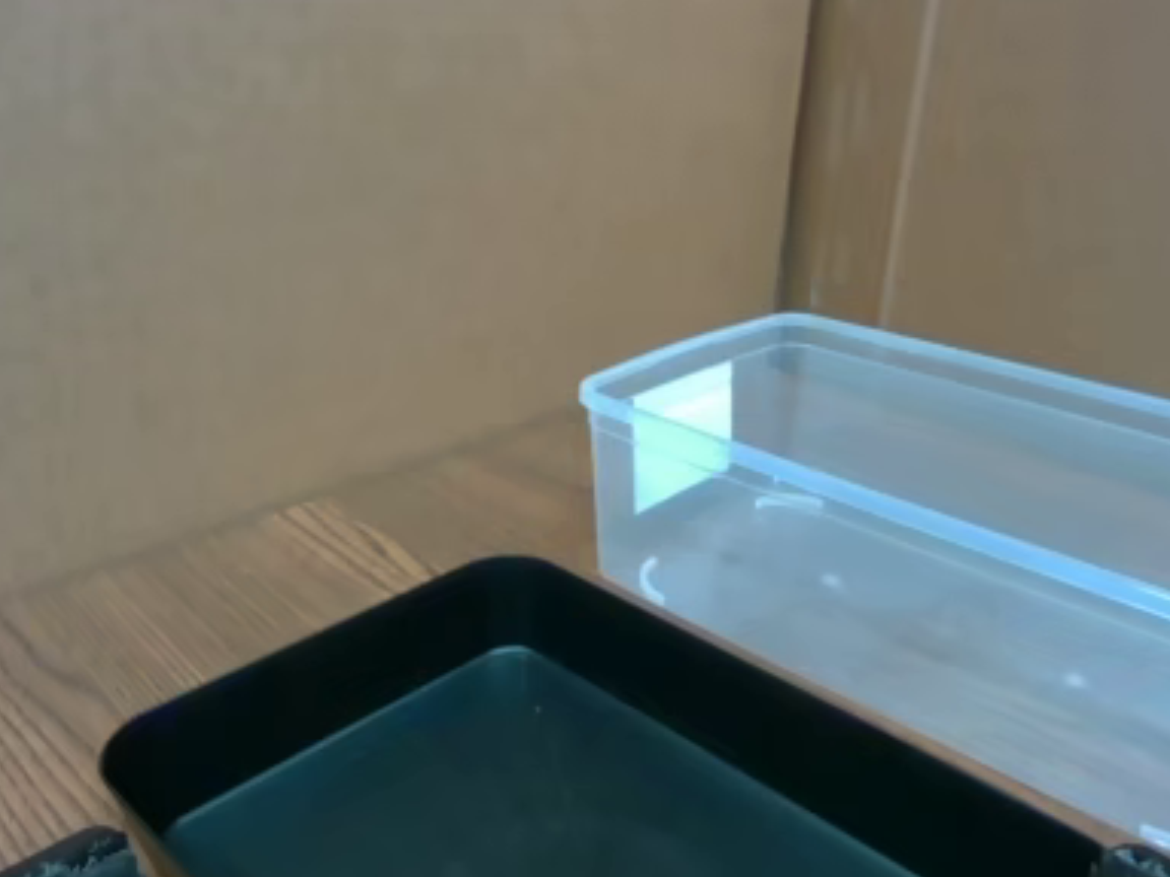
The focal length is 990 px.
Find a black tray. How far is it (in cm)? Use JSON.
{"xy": [604, 869], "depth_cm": 32.4}
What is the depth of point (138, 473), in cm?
48.6
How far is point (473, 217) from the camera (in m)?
0.57
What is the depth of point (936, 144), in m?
0.67
